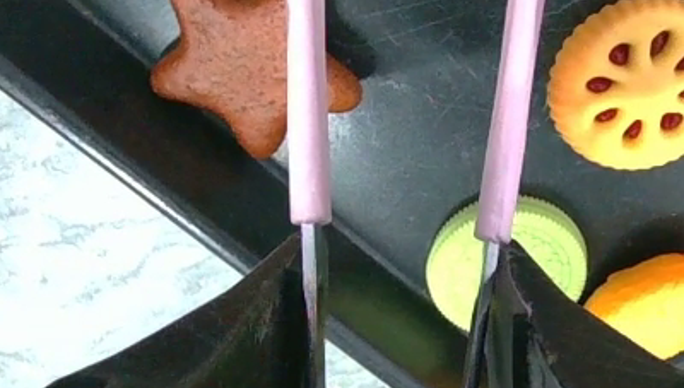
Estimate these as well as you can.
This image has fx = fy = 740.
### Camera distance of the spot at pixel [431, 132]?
about 7.5 inches

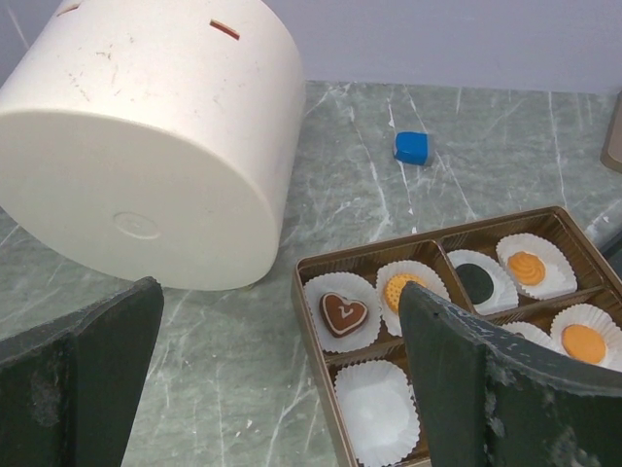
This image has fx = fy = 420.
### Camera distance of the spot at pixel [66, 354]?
about 3.4 inches

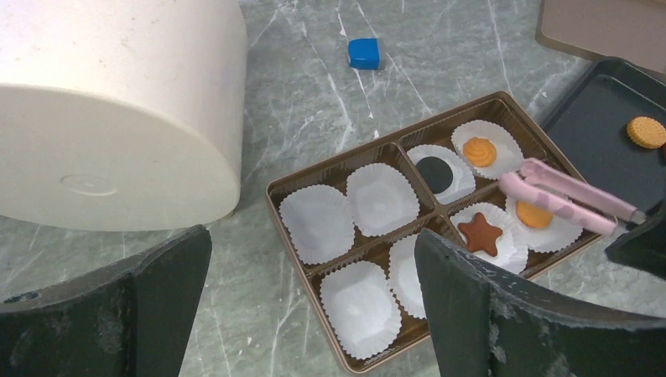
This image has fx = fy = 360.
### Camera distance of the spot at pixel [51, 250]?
about 14.9 inches

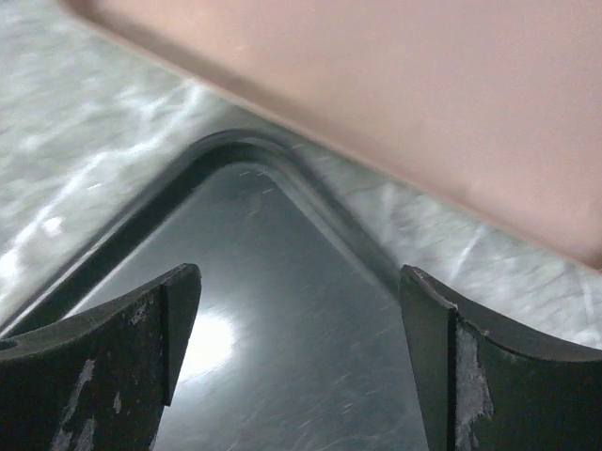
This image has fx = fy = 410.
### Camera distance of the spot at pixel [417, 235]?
about 8.7 inches

